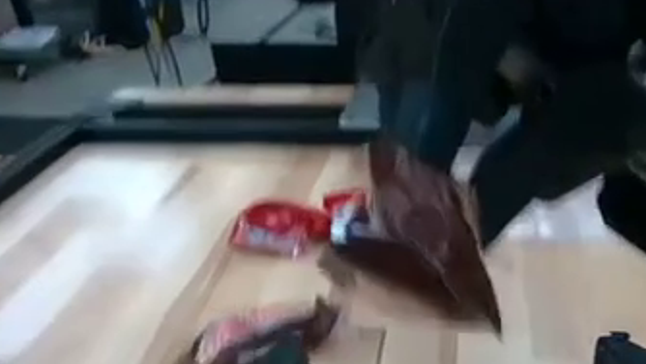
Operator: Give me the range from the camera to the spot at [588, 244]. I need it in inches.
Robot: approx. 17.3 inches
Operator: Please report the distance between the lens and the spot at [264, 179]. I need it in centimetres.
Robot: approx. 58.5 centimetres
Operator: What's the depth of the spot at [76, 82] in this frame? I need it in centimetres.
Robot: approx. 410.5 centimetres
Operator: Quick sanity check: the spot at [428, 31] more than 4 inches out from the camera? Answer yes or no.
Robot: yes
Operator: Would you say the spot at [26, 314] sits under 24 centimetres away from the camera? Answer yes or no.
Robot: no
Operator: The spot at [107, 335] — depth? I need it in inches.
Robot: approx. 15.7 inches
